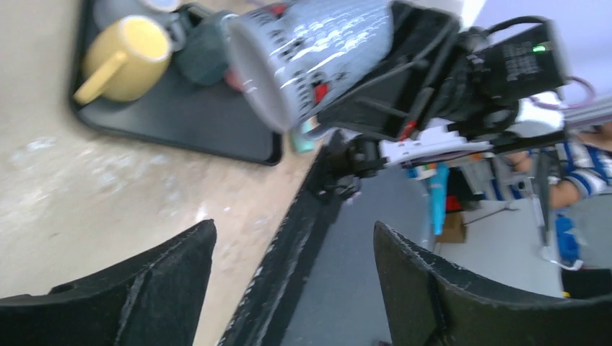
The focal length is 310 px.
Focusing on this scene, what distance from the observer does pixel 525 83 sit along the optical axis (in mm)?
246

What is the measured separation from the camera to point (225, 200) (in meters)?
0.514

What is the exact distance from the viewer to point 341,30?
0.171m

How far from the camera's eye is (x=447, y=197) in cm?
192.7

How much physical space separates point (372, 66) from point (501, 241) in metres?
2.819

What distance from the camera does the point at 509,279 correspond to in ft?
7.515

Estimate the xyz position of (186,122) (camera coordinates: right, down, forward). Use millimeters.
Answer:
(-196, -83, 487)

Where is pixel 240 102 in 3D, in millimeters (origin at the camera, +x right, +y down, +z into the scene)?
(-130, -135, 574)

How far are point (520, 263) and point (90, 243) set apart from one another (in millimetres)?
2739

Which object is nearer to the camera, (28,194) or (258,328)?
(28,194)

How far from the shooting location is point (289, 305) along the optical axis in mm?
565

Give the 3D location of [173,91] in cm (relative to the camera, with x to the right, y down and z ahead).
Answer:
(-21.4, -13.2, 48.0)

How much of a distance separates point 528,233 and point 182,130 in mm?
2760

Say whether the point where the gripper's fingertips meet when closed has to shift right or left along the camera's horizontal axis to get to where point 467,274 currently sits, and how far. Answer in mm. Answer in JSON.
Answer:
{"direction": "right", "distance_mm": 51}

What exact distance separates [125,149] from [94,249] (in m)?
0.132

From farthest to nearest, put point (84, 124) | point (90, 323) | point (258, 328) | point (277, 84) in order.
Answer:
point (258, 328) → point (84, 124) → point (277, 84) → point (90, 323)

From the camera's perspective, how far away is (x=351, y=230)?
2.419 ft

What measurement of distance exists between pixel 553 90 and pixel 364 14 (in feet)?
0.571

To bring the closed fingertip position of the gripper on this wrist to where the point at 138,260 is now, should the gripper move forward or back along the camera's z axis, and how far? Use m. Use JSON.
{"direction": "back", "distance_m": 0.055}

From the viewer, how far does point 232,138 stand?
54.7cm

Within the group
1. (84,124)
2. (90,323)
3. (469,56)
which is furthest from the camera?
(84,124)

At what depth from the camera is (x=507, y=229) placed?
252.4 centimetres

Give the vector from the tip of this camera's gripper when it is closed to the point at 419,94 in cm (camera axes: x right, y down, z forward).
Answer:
(9.1, -8.6, 8.7)

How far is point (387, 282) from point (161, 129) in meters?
0.433

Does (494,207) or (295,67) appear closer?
(295,67)

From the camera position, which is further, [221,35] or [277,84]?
[221,35]

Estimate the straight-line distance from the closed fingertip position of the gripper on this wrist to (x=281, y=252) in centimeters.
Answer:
44.7
